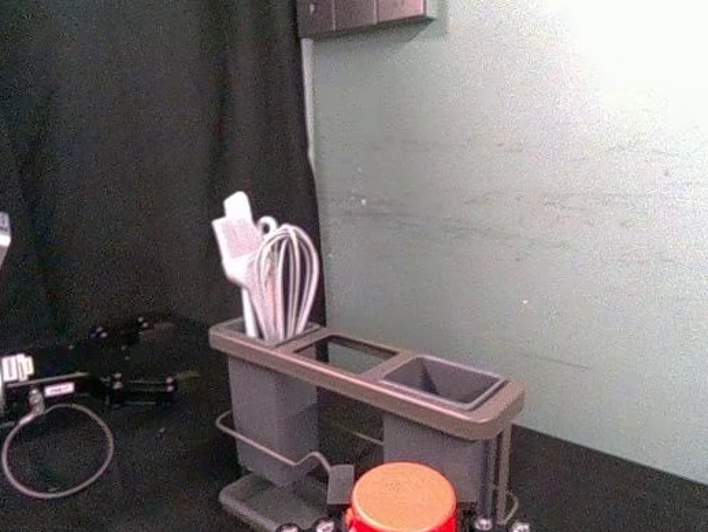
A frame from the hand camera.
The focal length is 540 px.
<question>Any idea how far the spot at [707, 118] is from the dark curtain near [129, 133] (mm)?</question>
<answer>826</answer>
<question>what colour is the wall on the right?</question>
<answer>it's a pale grey-green.</answer>
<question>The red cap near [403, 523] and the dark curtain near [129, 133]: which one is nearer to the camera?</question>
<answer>red cap</answer>
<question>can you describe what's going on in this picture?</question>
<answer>a dark utensil holder with a whisk and other light-coloured utensils stands on a black surface, with a round orange-red object in front of it. behind it are a black curtain and a pale wall. some dark equipment and a looped cable sit off to the left.</answer>
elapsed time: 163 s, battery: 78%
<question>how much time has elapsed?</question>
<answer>163 seconds have elapsed.</answer>
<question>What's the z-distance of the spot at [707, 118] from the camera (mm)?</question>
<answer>658</answer>
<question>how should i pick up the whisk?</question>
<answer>pull it straight up gently so the wires don't snag on the utensils next to it.</answer>
